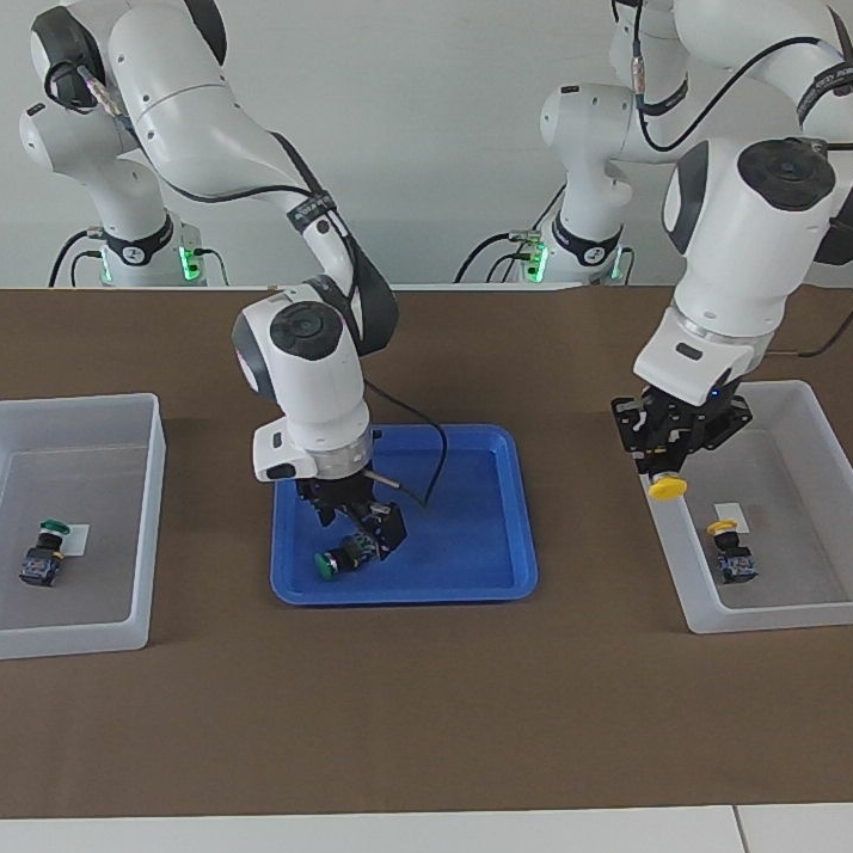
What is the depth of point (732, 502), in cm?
100.9
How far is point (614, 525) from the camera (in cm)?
99.1
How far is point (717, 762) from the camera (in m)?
0.81
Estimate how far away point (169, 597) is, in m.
0.92
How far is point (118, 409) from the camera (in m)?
1.00
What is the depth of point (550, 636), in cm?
89.8
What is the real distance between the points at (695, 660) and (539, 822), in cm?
27.5
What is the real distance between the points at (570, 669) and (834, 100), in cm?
64.2
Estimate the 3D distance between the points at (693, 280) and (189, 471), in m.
0.69
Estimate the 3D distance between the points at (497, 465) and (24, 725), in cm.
66.8
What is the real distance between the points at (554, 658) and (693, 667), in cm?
16.6
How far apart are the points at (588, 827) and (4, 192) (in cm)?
181.1
